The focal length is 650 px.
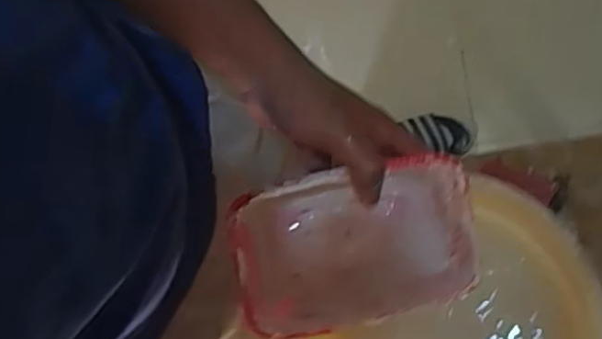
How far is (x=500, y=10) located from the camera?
1.444 meters

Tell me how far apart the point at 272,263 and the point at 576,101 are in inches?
41.13

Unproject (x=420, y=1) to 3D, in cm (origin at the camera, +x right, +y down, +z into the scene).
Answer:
(28.1, -39.0, 149.8)

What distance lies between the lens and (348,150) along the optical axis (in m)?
0.402

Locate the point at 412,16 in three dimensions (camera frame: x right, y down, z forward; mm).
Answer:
(261, -352, 1491)

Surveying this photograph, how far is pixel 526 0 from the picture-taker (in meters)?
1.426

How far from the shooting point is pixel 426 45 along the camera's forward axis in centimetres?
146.3

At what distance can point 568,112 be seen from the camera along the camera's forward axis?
4.316 feet

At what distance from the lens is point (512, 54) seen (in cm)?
140.9

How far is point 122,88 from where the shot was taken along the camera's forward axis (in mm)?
413

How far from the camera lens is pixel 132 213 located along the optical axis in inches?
15.13

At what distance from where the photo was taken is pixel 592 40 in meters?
1.352

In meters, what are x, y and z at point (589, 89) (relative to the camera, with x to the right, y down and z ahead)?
(0.623, -0.176, 1.321)
